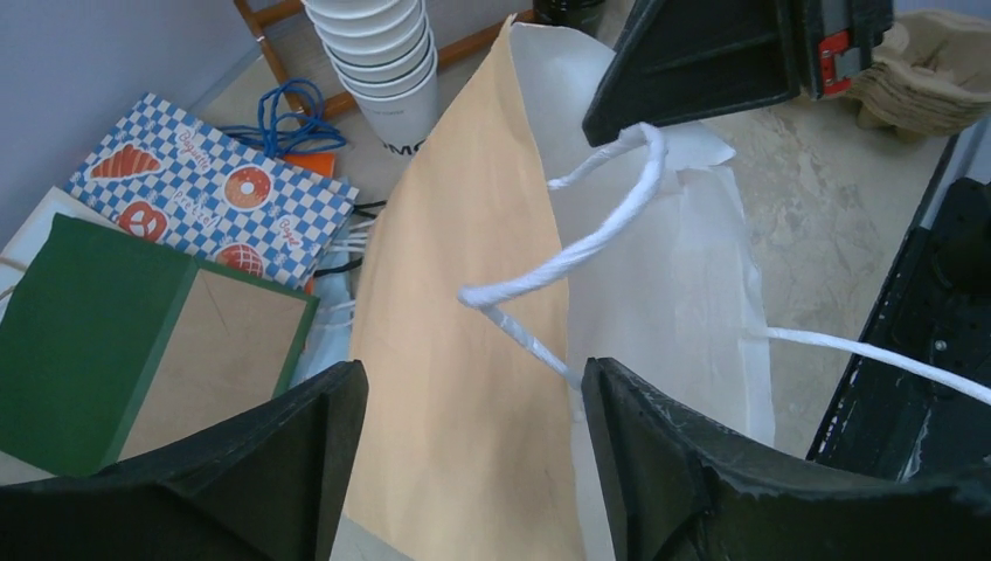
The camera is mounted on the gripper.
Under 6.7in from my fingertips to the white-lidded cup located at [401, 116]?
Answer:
no
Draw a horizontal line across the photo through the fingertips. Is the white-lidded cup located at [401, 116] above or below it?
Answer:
above
